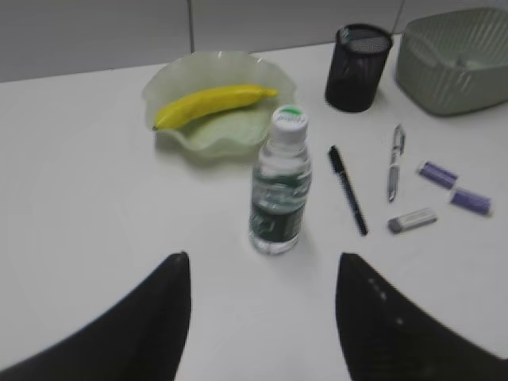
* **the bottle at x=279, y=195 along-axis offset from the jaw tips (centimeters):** 22.8
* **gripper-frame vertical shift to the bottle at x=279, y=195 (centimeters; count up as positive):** -7.4
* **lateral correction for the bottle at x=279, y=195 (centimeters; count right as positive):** 1.9
